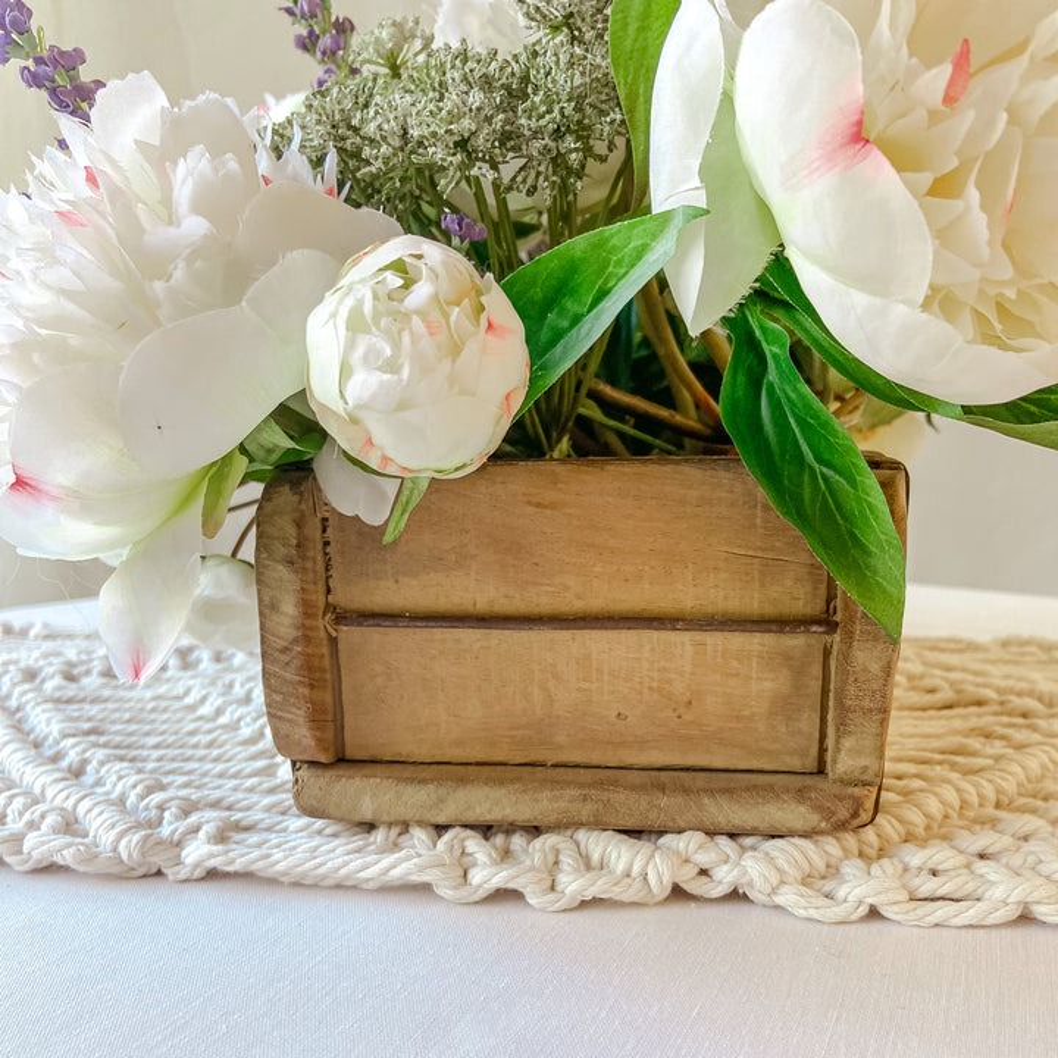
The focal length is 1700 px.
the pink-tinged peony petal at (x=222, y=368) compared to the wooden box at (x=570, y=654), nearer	the pink-tinged peony petal
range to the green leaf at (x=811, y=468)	344 mm
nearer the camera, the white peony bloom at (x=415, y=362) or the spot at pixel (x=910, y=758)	the white peony bloom at (x=415, y=362)
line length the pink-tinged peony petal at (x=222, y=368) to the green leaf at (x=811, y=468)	119 mm
